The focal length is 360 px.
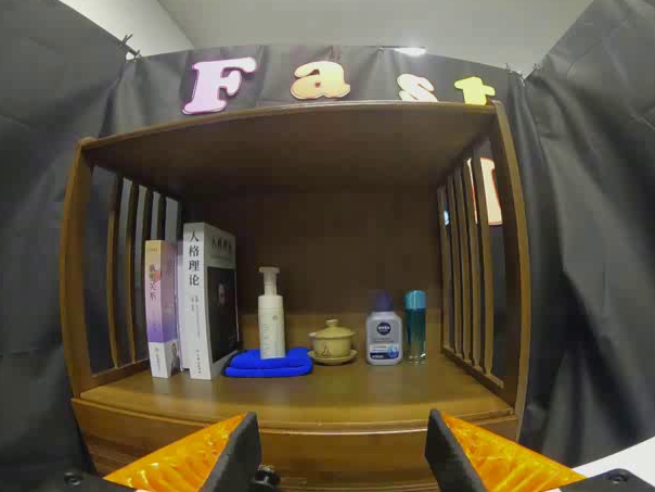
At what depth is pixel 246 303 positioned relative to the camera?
2.282 ft

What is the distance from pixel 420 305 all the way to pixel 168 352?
0.42 metres

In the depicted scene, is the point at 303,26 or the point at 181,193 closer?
the point at 181,193

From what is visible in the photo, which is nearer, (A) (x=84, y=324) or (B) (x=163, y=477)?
(B) (x=163, y=477)

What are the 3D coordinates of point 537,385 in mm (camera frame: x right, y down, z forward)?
(723, 538, 983)

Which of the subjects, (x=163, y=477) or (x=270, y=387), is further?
(x=270, y=387)

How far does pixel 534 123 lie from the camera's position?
4.593ft

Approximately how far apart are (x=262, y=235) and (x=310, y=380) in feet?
1.18

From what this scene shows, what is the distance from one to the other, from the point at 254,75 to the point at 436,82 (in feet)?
2.97

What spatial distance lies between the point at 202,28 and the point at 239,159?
9.848 ft

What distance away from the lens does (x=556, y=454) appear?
2.444 ft

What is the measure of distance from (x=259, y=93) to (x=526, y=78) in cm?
135.7

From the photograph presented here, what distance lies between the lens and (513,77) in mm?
1534

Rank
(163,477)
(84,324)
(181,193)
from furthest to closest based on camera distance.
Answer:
(181,193) > (84,324) > (163,477)

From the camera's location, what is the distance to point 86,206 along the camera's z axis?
40.7cm

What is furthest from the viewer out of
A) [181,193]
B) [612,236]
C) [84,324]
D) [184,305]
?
[612,236]

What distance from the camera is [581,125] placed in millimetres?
1071

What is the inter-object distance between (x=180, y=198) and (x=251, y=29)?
8.488 feet

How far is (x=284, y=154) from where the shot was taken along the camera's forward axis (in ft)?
1.70

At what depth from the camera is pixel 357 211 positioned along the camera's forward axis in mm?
712

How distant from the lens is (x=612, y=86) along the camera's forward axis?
0.86 metres

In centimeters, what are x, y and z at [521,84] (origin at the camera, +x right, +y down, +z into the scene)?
(100.0, -102.5, 151.1)

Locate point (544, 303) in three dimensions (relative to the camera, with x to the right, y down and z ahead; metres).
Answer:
(0.745, 0.212, 1.043)
